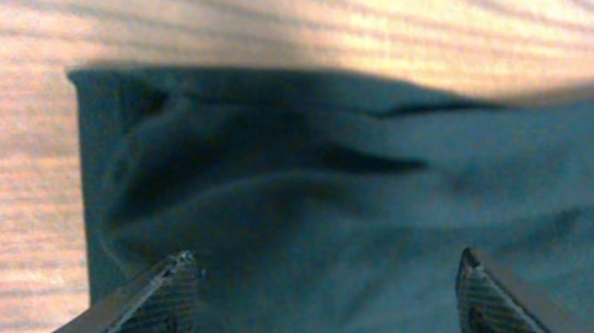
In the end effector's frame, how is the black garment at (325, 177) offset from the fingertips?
right: 0.3 centimeters, down: 2.7 centimeters and forward: 8.3 centimeters
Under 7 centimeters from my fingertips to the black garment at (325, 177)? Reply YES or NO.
NO
